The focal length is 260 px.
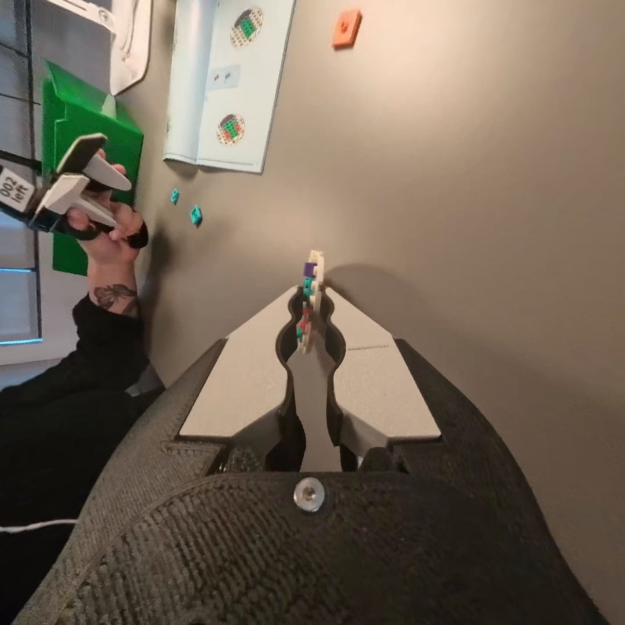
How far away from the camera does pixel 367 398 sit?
0.241 ft

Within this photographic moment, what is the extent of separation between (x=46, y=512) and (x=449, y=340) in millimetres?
447

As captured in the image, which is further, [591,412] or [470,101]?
[470,101]

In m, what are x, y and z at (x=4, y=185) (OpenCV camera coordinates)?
(-0.357, -0.147, 0.303)

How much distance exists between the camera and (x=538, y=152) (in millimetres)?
109

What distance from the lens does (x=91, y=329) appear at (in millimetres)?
439

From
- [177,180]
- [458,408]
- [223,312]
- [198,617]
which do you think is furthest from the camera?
[177,180]

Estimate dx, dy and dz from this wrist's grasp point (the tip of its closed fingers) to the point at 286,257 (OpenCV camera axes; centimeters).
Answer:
(-2.0, -3.1, 6.0)

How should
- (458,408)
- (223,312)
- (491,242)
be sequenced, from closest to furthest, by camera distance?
(458,408) < (491,242) < (223,312)

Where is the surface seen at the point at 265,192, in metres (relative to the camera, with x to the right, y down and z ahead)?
(-0.041, -0.104, 0.228)

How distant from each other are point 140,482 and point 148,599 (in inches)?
0.86

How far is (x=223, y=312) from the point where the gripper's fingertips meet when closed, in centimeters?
16.3

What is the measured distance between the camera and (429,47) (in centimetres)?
13.6

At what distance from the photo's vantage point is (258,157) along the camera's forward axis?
9.06 inches

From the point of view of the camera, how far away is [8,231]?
2082 mm

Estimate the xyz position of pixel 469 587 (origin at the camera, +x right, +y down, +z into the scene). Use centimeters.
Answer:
(2.4, 4.1, 4.0)

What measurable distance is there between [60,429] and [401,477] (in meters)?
0.487

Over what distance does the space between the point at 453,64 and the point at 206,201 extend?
0.835 ft

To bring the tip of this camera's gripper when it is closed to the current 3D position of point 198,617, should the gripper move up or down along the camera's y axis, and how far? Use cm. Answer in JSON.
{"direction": "down", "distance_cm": 5.7}

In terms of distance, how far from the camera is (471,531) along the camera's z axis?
0.045 meters

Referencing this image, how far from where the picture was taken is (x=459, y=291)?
13.1 centimetres

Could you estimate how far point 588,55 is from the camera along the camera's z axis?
0.099 meters

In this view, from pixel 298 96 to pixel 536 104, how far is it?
0.512ft

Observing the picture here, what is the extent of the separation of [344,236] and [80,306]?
0.489 metres

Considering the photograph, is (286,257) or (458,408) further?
(286,257)

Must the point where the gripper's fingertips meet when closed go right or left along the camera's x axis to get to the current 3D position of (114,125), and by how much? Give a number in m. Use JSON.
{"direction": "left", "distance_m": 0.294}

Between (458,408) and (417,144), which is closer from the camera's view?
(458,408)
